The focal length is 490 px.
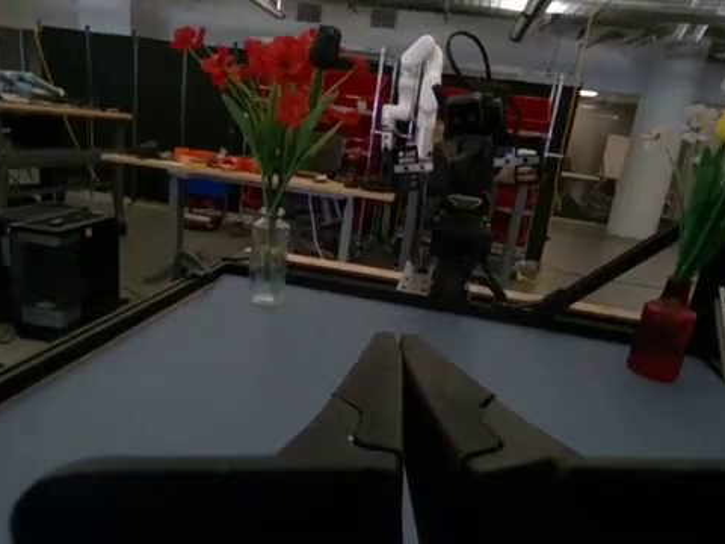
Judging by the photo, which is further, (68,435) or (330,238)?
(330,238)

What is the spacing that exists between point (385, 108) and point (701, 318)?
231.3 cm

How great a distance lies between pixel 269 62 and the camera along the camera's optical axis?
0.497 meters

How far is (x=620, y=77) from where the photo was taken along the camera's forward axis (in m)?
4.590

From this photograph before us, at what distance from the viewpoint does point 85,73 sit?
158.24 inches

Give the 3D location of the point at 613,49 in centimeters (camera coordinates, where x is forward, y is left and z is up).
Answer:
(454.7, -234.5, 207.6)

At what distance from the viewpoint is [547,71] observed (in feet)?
15.410

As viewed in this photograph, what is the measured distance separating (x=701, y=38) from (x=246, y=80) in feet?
17.706

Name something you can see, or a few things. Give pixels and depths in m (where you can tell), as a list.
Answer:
- clear glass vase [269, 259]
- red vase [660, 340]: 0.595 m

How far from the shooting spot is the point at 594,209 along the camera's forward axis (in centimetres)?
486.5

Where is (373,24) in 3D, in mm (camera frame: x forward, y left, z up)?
(4724, -110, 2382)

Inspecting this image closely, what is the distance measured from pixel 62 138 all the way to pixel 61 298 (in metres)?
2.014

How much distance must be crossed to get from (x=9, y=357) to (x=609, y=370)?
2.321m

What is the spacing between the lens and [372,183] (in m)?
2.942

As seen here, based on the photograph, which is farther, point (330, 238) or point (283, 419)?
point (330, 238)

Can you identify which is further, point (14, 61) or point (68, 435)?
point (14, 61)

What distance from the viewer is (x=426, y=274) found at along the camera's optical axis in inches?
33.60

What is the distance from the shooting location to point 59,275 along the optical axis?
7.225 feet
